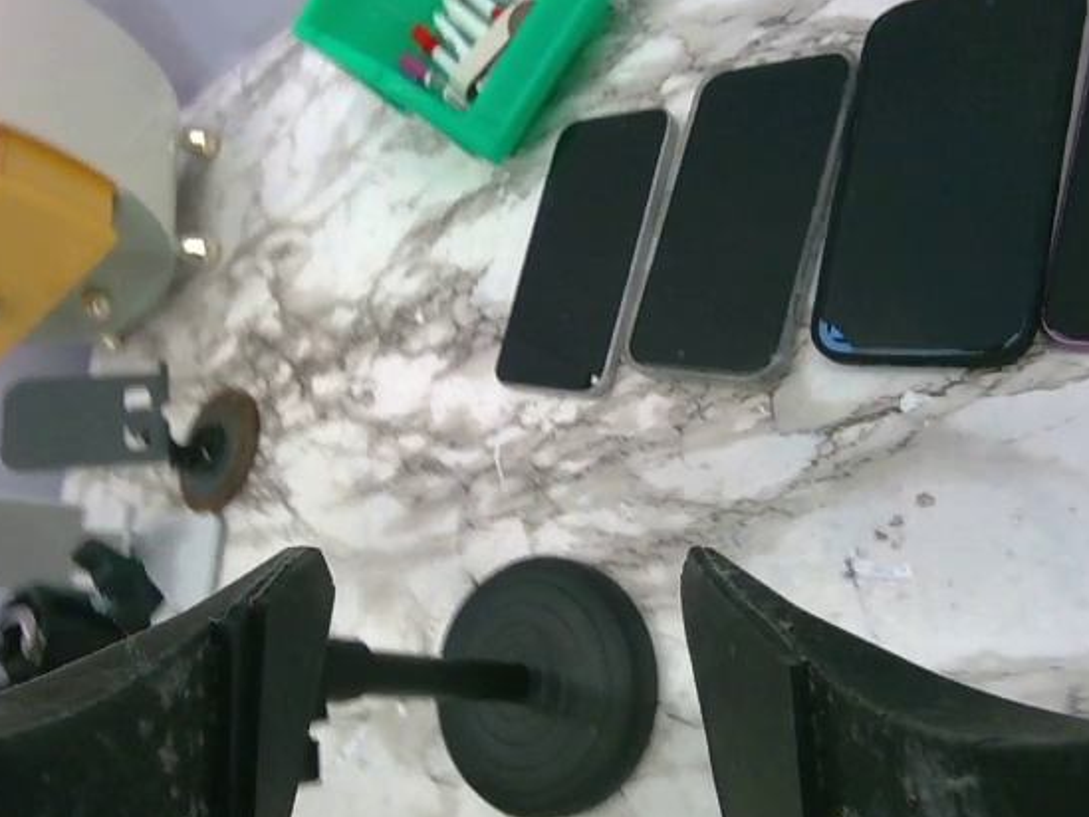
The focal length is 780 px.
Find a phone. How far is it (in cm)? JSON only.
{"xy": [611, 161], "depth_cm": 38.6}
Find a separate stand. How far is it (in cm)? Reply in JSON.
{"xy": [60, 421], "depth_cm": 48.6}
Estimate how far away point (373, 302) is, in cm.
49.4
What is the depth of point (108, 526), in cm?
53.0
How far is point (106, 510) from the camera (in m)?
0.657
